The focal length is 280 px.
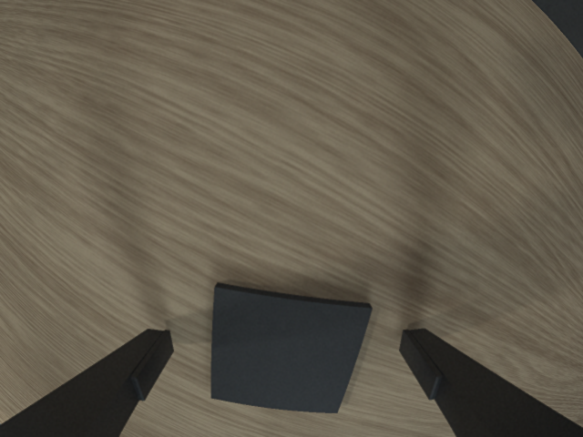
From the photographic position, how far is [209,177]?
0.086 metres

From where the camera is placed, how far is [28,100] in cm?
7.9

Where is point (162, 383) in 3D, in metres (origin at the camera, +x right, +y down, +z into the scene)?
(-0.057, 0.073, 0.101)

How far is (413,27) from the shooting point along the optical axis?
7.7 centimetres

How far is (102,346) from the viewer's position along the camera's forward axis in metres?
0.098

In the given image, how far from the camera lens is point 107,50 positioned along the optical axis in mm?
77

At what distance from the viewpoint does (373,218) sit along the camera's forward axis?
8.8 cm

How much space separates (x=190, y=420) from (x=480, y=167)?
0.165m

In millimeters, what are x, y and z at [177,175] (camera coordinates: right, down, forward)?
(-37, -14, 86)

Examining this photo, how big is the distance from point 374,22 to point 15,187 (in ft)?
0.541

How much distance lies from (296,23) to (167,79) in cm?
4.7

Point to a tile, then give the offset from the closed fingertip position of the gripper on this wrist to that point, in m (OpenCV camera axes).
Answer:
[284,349], offset (-0.001, 0.000, -0.001)

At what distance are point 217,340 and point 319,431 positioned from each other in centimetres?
6.9

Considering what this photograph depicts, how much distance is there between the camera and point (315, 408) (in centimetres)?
9.7

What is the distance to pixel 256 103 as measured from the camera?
0.082 metres
